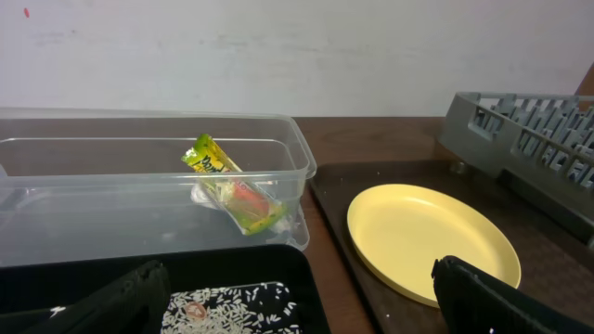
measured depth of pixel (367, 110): 678 millimeters.
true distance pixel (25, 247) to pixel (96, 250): 52 millimeters.
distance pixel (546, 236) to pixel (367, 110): 400 millimeters.
